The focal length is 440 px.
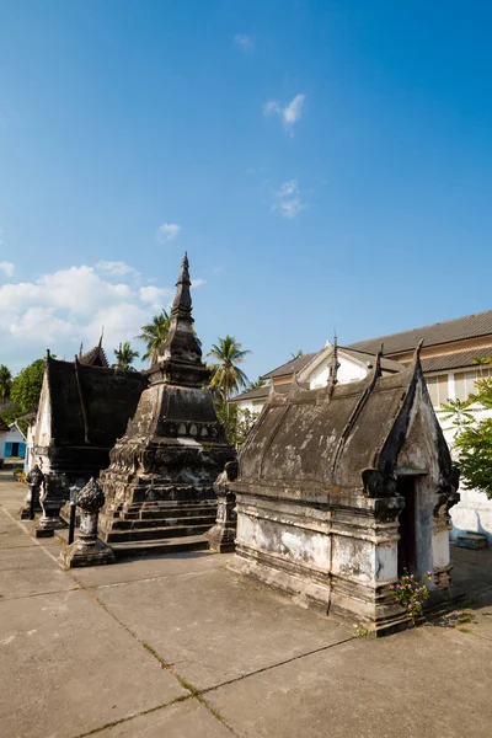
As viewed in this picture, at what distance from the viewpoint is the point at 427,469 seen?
6062 mm

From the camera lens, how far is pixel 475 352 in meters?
16.9

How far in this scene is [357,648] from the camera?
14.4ft

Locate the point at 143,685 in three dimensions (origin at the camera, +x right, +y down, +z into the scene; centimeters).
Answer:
(-84, 259, 359)

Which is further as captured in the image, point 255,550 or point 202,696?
point 255,550

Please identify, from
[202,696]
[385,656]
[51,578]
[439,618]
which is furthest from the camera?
[51,578]

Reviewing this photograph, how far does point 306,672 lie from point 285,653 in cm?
39

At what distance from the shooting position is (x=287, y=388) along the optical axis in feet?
86.7

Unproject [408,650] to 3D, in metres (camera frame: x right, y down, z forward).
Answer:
(1.64, 2.84, 4.43)

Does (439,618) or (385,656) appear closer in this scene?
(385,656)

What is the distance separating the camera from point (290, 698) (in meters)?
3.47

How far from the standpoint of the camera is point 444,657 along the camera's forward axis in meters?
4.29

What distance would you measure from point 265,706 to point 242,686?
1.05ft

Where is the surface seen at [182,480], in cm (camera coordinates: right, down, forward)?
(-146, 256, 1009)

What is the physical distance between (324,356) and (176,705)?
69.4ft

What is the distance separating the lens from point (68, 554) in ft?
24.1

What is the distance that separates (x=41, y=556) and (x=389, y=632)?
6.12 metres

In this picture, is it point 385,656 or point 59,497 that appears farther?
point 59,497

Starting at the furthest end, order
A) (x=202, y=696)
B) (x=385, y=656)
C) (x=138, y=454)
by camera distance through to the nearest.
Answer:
1. (x=138, y=454)
2. (x=385, y=656)
3. (x=202, y=696)

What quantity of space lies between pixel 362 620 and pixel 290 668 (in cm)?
132

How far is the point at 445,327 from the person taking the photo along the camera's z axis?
71.3 feet

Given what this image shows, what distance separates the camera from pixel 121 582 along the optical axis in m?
6.42

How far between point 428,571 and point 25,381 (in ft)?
120
